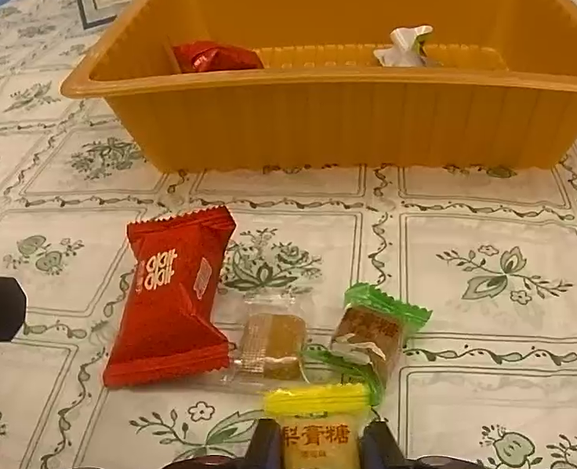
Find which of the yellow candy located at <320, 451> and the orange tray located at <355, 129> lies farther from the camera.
the orange tray
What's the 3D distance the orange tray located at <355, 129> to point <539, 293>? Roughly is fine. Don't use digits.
eleven centimetres
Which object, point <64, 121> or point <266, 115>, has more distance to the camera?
point <64, 121>
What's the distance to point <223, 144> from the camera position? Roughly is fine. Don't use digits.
twenty-eight centimetres
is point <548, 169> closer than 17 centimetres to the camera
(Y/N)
N
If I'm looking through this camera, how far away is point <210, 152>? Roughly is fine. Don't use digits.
twenty-nine centimetres
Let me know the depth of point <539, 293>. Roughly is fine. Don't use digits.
twenty-one centimetres
